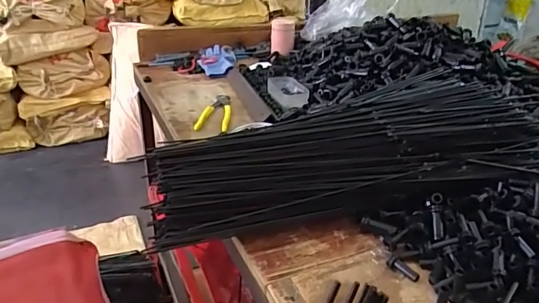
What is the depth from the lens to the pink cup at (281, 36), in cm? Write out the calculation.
Edges: (282, 17), (282, 56)
Real span across the view ≈ 11.0 cm
Span in pixels = 56 - 17 = 39 px
Focal length ≈ 460 px
Depth = focal length · real span / span in pixels = 460 · 11.0 / 39 = 129.7 cm
